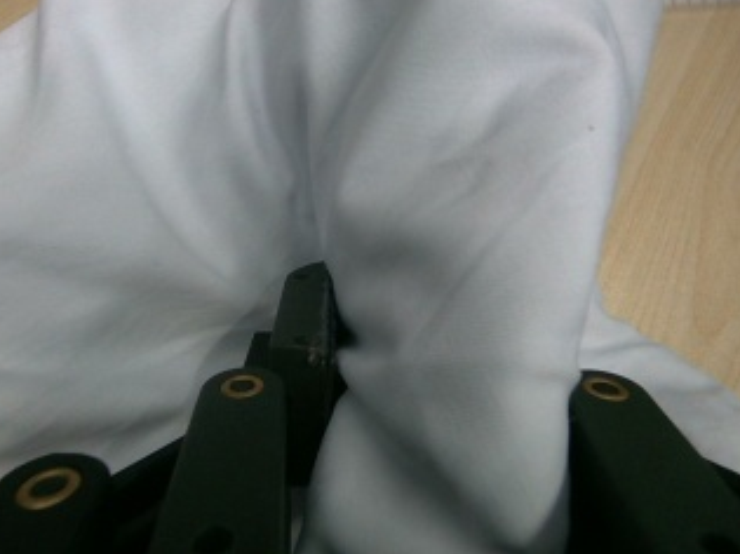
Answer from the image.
1. If you measured from the camera, would the cloth at x=142, y=205 or the point at x=701, y=264 be closer?
a: the point at x=701, y=264 b: the cloth at x=142, y=205
b
2. Out of the point at x=445, y=332 and the point at x=283, y=142, which one is the farther away?
a: the point at x=283, y=142 b: the point at x=445, y=332
a
3. please estimate depth for the point at x=527, y=491
a: 33mm b: 63mm c: 17mm
b
4. Depth of the point at x=487, y=383 from the viewer?
a: 100mm b: 67mm
b
